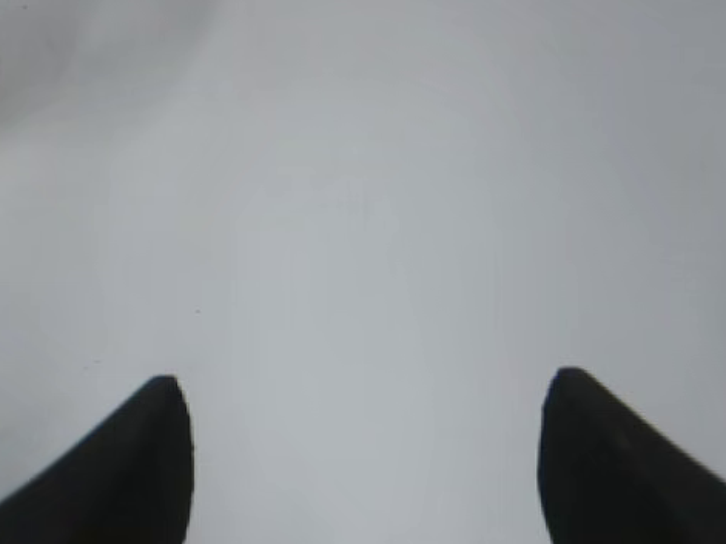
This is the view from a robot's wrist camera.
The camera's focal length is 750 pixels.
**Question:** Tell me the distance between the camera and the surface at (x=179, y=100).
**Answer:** 49.9 centimetres

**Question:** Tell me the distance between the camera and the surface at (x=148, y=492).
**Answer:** 9.9 centimetres

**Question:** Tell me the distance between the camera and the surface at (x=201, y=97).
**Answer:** 50.1 centimetres

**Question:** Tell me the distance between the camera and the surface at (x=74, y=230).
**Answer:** 43.1 centimetres

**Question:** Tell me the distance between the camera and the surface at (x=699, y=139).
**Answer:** 48.6 centimetres

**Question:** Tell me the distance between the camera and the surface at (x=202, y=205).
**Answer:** 44.4 centimetres

